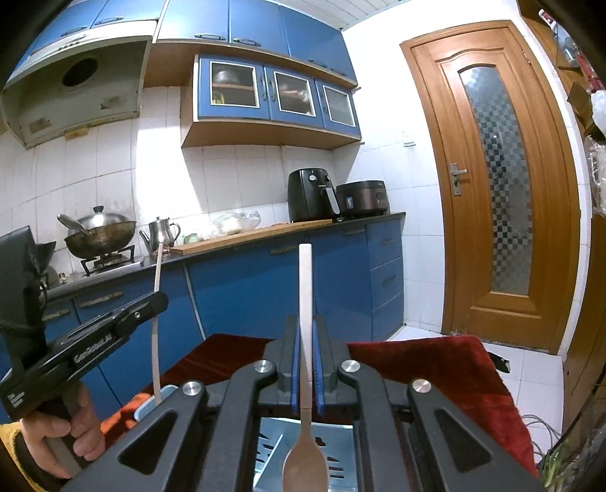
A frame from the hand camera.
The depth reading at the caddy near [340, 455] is 5 inches.
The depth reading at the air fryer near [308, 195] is 45 inches.
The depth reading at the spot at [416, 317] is 56 inches.
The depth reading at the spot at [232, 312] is 28 inches.
